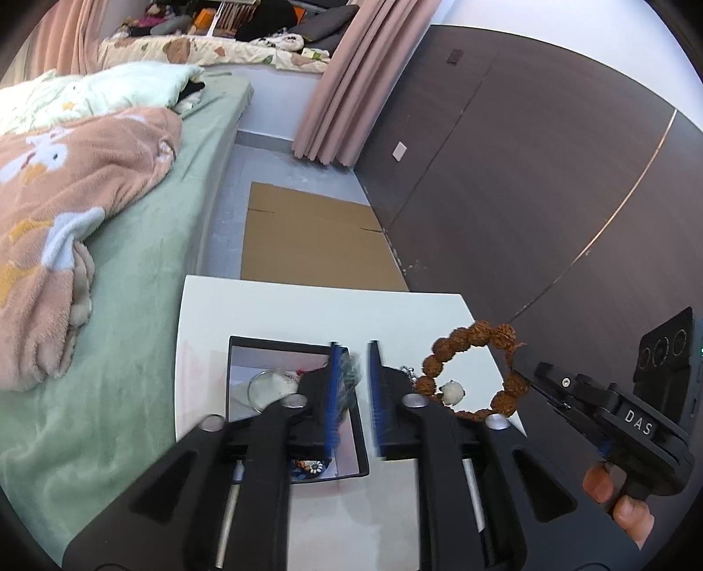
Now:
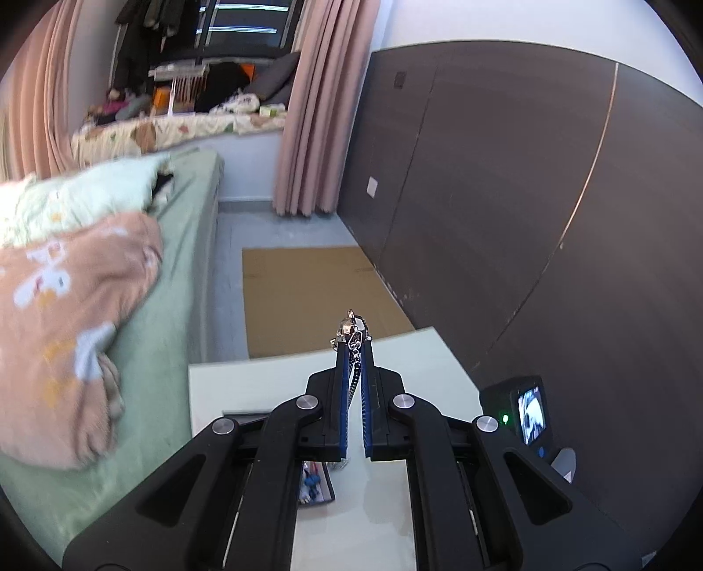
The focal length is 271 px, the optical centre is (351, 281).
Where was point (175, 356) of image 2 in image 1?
[171, 261]
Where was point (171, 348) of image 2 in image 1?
[167, 252]
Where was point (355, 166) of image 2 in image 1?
[386, 129]
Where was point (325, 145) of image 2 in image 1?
[361, 100]
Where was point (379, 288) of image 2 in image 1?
[384, 252]
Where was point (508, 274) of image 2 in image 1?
[526, 267]
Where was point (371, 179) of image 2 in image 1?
[400, 144]
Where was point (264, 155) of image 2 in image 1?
[296, 96]
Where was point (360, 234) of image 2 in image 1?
[374, 196]
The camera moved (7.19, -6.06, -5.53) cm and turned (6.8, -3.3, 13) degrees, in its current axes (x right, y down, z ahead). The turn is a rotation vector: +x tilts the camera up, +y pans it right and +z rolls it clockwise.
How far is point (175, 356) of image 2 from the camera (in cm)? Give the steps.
Match in image 1: (171, 261)
Lens distortion: too large to triangulate
Depth by eye ≈ 35.4 cm
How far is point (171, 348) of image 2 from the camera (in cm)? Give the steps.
Match in image 1: (167, 252)
Lens distortion: too large to triangulate
Depth by eye ≈ 36.1 cm
